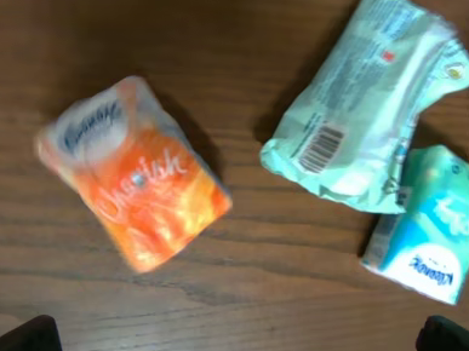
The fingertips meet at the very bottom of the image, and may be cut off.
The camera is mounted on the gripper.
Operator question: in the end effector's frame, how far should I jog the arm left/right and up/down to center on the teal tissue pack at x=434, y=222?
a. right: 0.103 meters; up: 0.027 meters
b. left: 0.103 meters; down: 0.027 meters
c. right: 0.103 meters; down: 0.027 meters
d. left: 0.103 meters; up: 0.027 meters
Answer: c. right: 0.103 meters; down: 0.027 meters
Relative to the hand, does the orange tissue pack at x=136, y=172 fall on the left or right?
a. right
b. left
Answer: b. left
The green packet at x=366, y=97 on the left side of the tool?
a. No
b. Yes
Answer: a. No
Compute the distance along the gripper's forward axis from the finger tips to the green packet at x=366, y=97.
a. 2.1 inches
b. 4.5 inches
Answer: b. 4.5 inches
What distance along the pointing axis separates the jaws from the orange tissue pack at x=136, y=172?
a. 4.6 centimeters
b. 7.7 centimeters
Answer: b. 7.7 centimeters
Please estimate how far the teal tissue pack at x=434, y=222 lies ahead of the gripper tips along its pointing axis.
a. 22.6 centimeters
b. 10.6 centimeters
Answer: b. 10.6 centimeters
